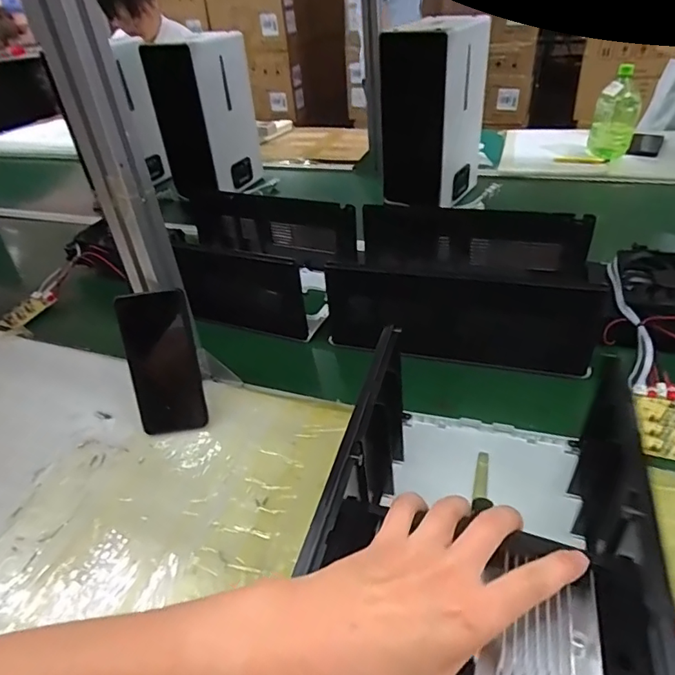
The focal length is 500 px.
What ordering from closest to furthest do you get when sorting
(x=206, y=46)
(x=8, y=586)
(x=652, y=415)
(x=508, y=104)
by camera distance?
(x=8, y=586), (x=652, y=415), (x=206, y=46), (x=508, y=104)

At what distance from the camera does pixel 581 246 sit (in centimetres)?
71.8

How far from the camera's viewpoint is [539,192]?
104.7cm

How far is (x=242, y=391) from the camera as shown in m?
0.638

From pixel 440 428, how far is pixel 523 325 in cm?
17.9

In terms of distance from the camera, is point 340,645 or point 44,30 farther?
point 44,30

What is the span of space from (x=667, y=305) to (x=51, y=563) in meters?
0.736

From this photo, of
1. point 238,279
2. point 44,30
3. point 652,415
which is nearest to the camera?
point 44,30

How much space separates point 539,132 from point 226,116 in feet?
2.883

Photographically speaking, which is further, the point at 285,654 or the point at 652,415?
the point at 652,415

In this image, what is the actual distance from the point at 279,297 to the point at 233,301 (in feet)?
0.218

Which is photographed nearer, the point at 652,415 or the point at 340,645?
the point at 340,645

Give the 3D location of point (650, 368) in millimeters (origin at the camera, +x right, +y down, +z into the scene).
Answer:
(360, 35, 571)

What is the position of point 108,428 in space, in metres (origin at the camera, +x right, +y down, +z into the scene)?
(-0.286, 0.114, 0.621)

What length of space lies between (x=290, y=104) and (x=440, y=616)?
2.755m

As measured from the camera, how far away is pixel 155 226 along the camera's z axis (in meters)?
0.524

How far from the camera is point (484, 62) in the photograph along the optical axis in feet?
3.138

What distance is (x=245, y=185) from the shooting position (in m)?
1.236

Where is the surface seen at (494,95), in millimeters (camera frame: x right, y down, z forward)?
(726, -1120, 2296)

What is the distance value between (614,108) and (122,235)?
1.122 m

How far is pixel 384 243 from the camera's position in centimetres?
81.2

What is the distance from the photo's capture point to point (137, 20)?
60.75 inches

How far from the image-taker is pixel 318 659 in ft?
0.773
